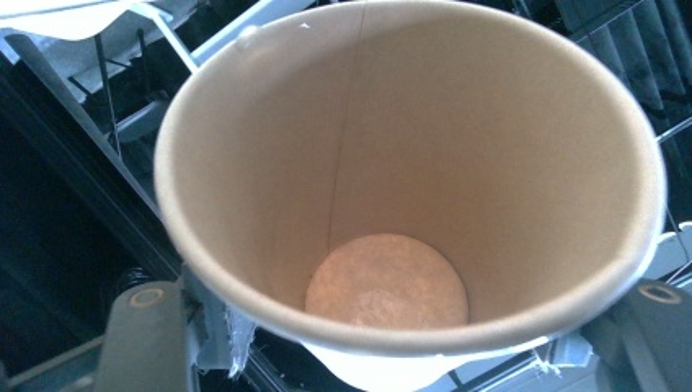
What is the distance between the camera and the surface at [134, 343] (metres)? Format: JSON Answer: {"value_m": 0.05}
